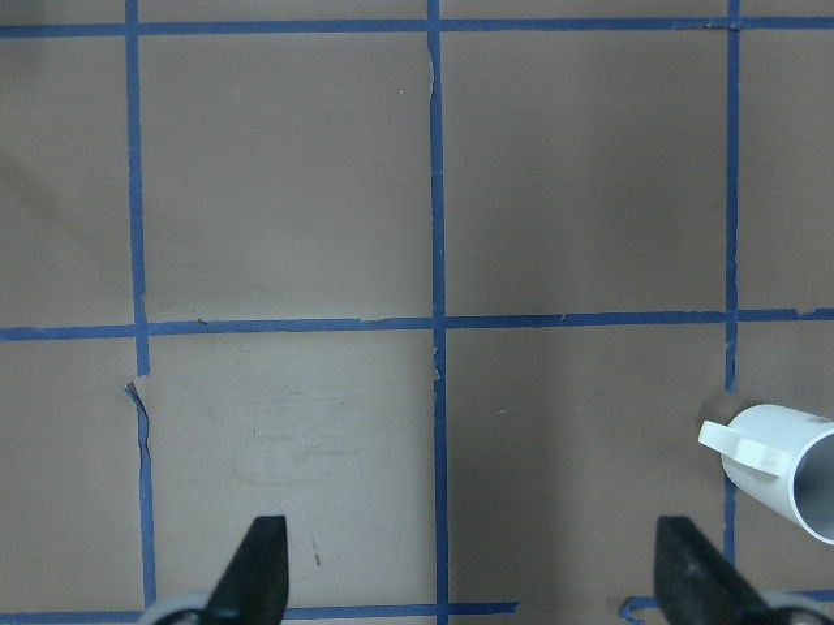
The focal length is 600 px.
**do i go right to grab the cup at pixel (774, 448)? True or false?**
True.

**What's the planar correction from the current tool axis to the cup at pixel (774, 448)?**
Right by 233mm; down by 63mm.

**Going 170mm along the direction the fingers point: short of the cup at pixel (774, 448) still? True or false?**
True.

